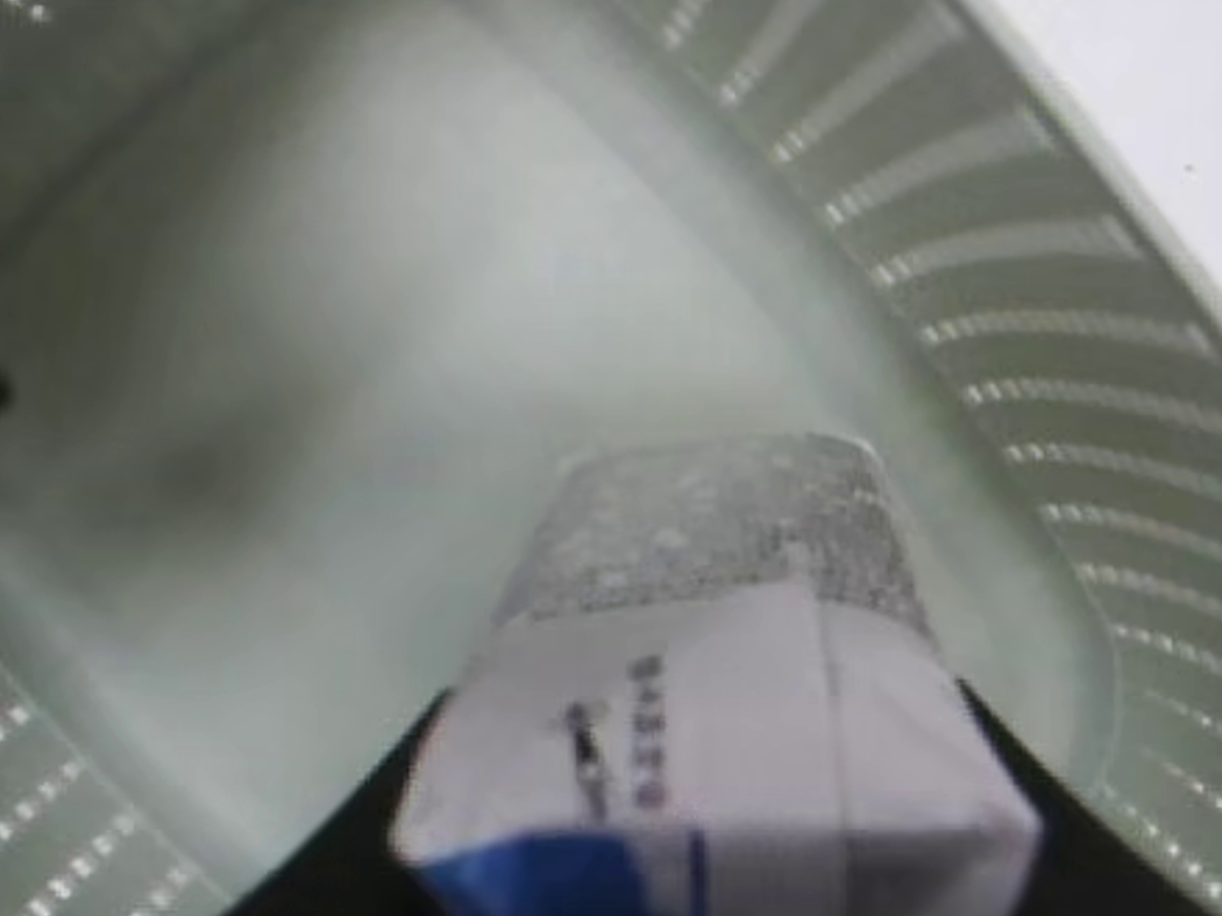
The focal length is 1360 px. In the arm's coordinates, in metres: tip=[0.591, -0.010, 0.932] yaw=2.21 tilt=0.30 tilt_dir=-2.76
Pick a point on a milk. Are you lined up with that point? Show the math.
Milk: at (713, 839)
Where the gripper would land: (705, 798)
Gap right in the image: about -0.002 m
Gap up in the image: about 0.010 m (measured parallel to the ground, though from here the point appears below the landing spot)
Image right, in the arm's axes = (cos(yaw), sin(yaw)) = (cos(2.21), sin(2.21)) = (-0.597, 0.803)
Image up, in the arm's axes = (-sin(yaw), cos(yaw)) = (-0.803, -0.597)
Move = gap right * image right + gap up * image up = -0.002 * (-0.597, 0.803) + 0.010 * (-0.803, -0.597) = (-0.007, -0.008) m
Goal = tip + move = (0.591, -0.010) + (-0.007, -0.008) = (0.584, -0.018) m
Distance to move = sqrt((-0.007)^2 + (-0.008)^2) = 0.011 m
Lined up (within 0.02 m)? 0.011 < 0.02, so yes
